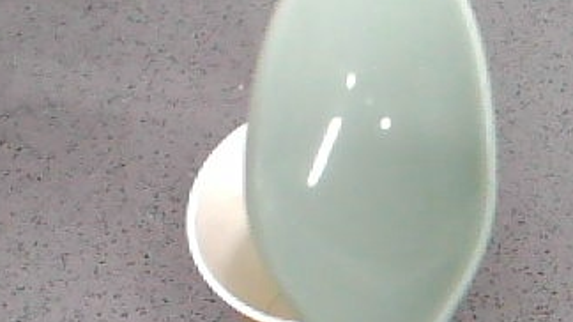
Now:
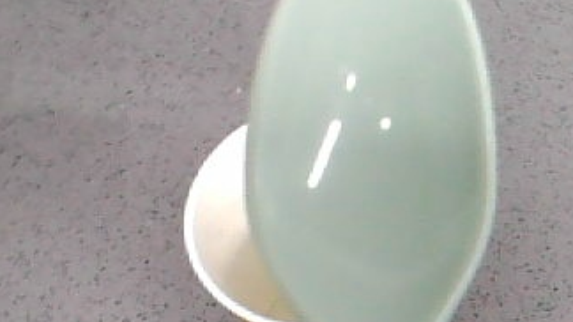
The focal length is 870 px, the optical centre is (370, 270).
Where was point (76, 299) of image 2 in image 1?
[75, 292]
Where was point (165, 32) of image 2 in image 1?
[169, 27]
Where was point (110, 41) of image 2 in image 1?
[114, 35]
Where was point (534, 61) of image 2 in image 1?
[538, 64]
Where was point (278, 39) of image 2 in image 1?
[287, 35]
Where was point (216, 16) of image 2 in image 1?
[220, 12]
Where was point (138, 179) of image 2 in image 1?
[139, 173]
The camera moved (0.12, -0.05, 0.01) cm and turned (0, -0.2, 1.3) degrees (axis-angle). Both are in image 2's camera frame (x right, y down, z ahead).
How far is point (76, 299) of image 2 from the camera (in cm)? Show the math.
Same point in image 1: (75, 292)
Lens distortion: small
Corrected for the turn = (75, 292) rotated by (0, 0.2, -1.3) degrees = (79, 299)
Shift in x = 79 - 76 = 3 px, too small to triangulate
Depth by eye ~ 44.0 cm
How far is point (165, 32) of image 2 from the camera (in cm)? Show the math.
Same point in image 1: (169, 27)
Lens distortion: small
Corrected for the turn = (169, 27) rotated by (0, 0.2, -1.3) degrees = (167, 32)
Shift in x = 167 - 165 = 2 px, too small to triangulate
Depth by eye ~ 51.2 cm
